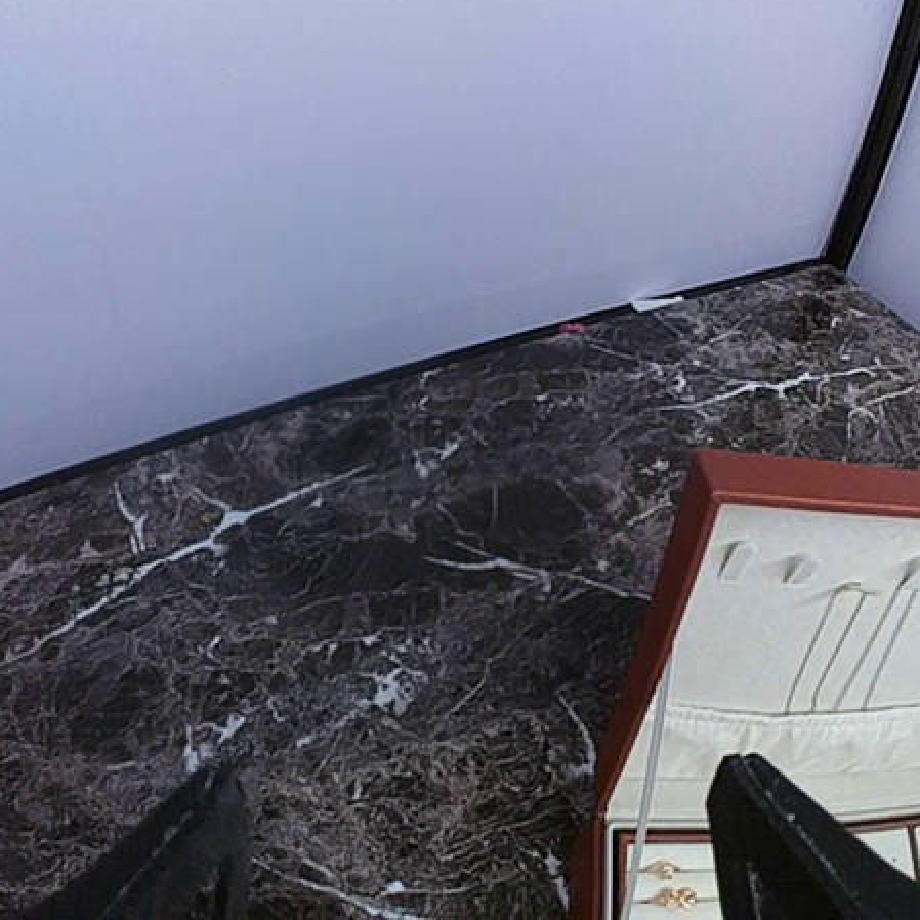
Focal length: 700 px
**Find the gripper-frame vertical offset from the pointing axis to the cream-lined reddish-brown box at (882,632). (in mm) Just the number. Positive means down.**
83

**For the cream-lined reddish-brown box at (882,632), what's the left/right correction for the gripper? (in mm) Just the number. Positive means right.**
162

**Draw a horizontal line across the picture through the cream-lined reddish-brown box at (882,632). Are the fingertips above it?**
no

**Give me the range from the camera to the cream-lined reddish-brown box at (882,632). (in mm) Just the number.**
239

